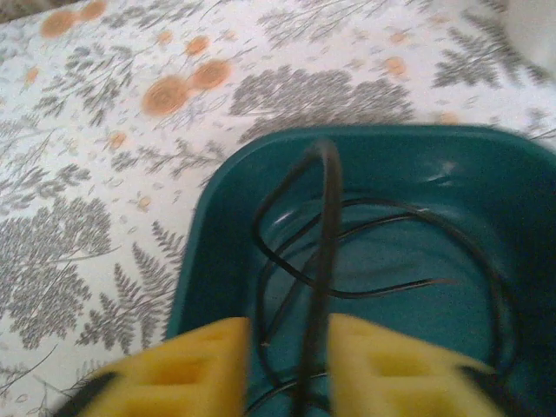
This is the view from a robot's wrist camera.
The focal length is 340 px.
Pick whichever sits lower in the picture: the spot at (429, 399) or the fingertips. the spot at (429, 399)
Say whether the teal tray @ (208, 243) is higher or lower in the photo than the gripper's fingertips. higher
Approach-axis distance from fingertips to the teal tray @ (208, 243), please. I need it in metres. 0.066 metres
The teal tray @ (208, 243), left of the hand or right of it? left
